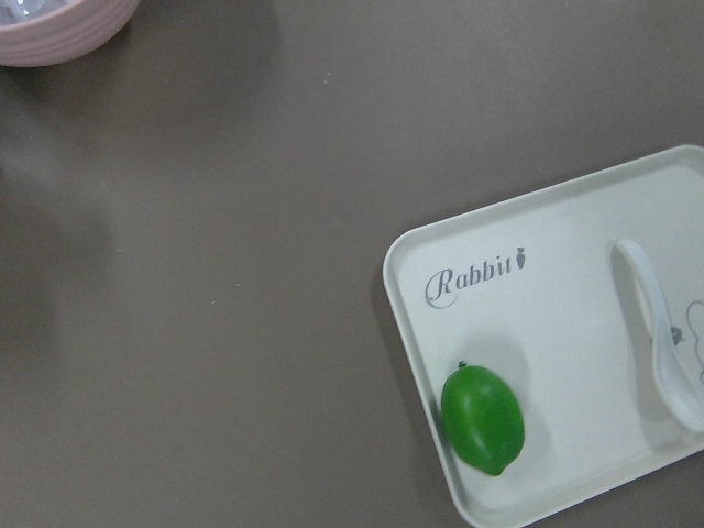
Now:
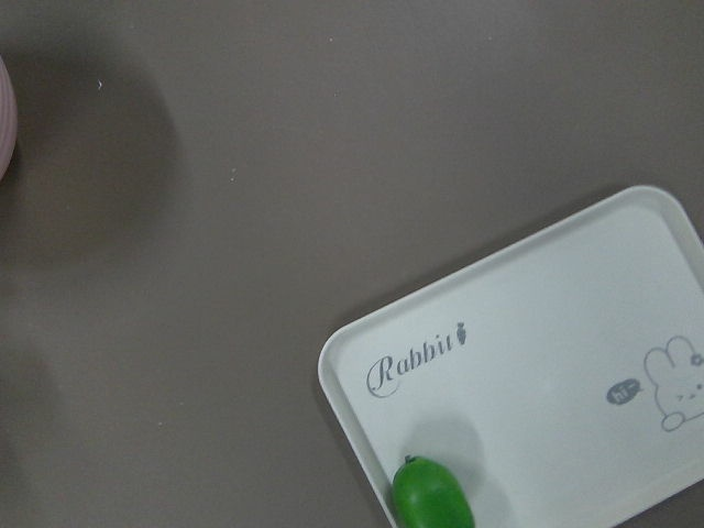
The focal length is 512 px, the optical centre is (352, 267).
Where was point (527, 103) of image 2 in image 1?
[593, 69]
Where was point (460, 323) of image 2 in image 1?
[520, 248]
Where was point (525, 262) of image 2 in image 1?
[583, 203]
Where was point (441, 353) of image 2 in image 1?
[500, 274]
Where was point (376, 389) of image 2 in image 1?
[433, 300]
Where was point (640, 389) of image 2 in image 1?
[682, 339]
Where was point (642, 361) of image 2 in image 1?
[685, 312]
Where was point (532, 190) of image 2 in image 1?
[594, 142]
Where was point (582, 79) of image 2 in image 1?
[641, 58]
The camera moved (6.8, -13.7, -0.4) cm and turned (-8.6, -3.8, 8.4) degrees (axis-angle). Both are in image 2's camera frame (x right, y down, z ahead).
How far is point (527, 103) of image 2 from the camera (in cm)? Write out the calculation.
Same point in image 1: (593, 69)
Lens distortion: small
Corrected for the turn = (593, 69) rotated by (8.6, 3.8, -8.4) degrees = (616, -75)
Shift in y = -75 − 103 = -178 px
Pixels from centre = -75 − 267 = -342 px
Depth = (focal length × move down − pixels from centre × move ahead) / shift = (512 × (-13.7) − (-342) × (-0.4)) / (-178) = (-7014.4 − 136.8) / (-178) = -7151.2 / (-178) = 40.2 cm
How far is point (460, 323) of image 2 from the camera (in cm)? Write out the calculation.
Same point in image 1: (520, 248)
Lens distortion: small
Corrected for the turn = (520, 248) rotated by (8.6, 3.8, -8.4) degrees = (552, 141)
Shift in y = 141 − 323 = -182 px
Pixels from centre = 141 − 267 = -126 px
Depth = (focal length × move down − pixels from centre × move ahead) / shift = (512 × (-13.7) − (-126) × (-0.4)) / (-182) = (-7014.4 − 50.4) / (-182) = -7064.8 / (-182) = 38.8 cm
